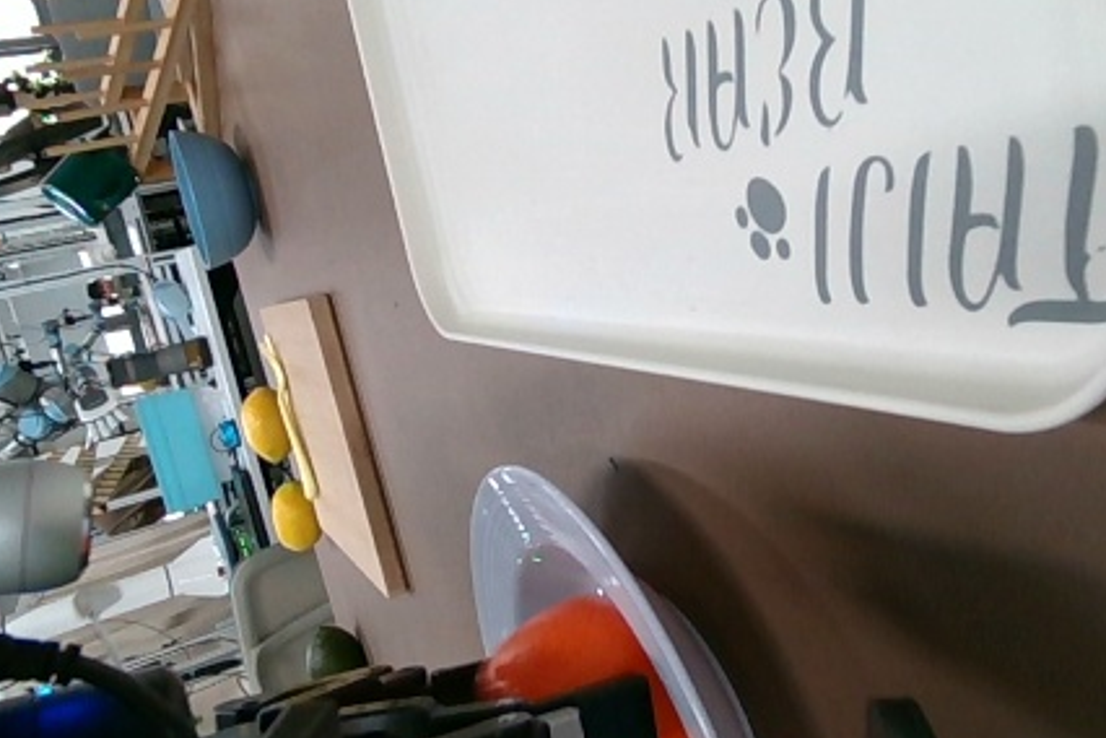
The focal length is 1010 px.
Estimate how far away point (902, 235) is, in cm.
19.2
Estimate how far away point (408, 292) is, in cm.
54.1
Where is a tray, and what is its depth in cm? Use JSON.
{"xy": [759, 35], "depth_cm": 21.4}
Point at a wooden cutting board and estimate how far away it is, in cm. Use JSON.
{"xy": [356, 515], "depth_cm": 81.6}
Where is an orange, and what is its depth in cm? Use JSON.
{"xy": [575, 645], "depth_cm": 31.8}
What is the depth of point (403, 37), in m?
0.42
